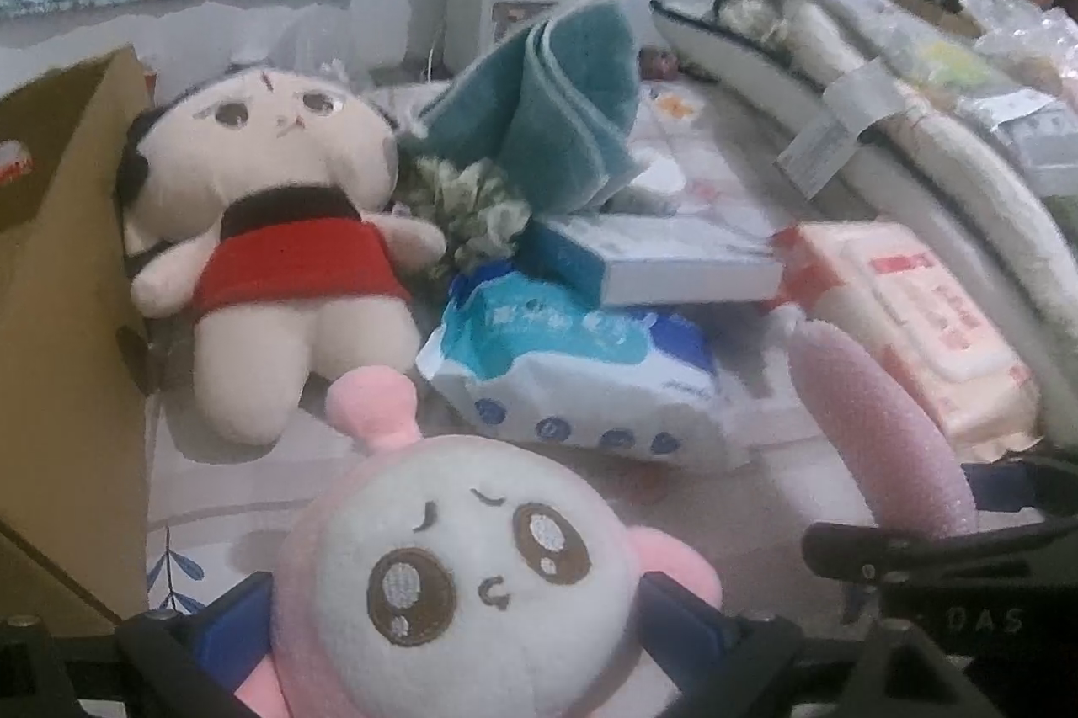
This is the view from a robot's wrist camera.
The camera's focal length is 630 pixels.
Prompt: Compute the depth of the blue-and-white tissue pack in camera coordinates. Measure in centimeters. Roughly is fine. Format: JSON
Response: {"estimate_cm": 24}

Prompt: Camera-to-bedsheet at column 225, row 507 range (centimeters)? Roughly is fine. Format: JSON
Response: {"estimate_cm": 26}

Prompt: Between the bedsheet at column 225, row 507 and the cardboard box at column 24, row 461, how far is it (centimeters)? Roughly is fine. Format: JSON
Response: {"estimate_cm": 11}

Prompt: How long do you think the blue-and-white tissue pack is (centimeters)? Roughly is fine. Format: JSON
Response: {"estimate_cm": 12}

